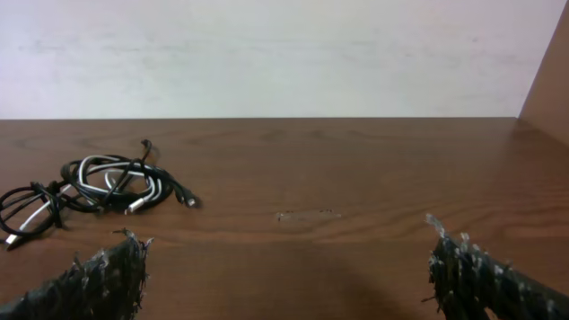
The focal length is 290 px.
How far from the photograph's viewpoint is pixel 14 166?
43.9 centimetres

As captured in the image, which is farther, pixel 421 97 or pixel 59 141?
pixel 421 97

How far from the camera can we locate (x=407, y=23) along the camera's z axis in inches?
21.38

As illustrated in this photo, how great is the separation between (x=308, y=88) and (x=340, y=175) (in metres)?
0.233

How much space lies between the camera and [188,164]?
1.506 ft

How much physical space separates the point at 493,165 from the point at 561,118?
22.2 cm

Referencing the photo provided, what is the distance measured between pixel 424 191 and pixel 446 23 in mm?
347

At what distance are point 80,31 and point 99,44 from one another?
0.035 meters

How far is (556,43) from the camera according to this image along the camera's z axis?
0.560 m

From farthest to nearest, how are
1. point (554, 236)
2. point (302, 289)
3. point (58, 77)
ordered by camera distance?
point (58, 77), point (554, 236), point (302, 289)

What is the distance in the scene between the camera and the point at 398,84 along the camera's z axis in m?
0.603

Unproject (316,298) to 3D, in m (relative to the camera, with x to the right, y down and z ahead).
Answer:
(0.029, 0.127, 0.267)

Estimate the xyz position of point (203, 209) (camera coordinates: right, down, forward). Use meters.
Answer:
(-0.103, 0.063, 0.368)

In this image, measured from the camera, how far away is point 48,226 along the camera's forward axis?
0.333m

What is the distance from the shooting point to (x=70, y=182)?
1.101ft

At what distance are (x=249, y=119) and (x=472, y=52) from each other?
465 millimetres

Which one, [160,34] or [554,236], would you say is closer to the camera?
[554,236]

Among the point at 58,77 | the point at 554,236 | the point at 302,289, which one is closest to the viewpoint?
the point at 302,289

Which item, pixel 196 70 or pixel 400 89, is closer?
pixel 196 70

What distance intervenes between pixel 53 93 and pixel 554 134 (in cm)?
99.8

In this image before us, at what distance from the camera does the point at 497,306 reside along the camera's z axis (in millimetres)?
68

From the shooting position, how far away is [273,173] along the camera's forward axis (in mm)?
445

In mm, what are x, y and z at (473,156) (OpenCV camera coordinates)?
(325, -5, 501)
